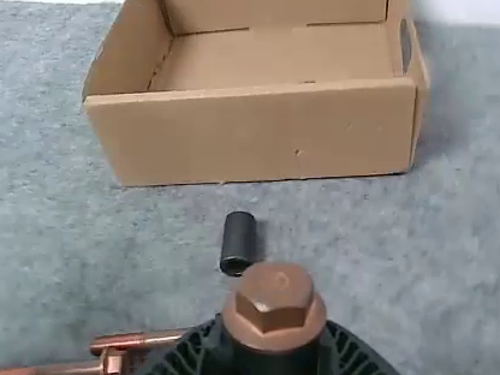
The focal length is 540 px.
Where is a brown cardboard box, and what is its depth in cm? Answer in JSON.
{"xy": [266, 64], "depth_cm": 42.6}
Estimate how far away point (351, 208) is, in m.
0.324
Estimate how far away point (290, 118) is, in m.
0.300
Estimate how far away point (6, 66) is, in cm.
45.8
